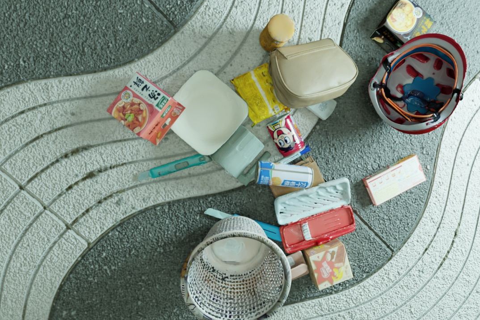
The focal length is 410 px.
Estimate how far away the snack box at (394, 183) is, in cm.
108.2
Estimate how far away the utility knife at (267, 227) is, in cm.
102.1
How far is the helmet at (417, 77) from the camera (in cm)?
99.8
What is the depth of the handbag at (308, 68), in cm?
95.7
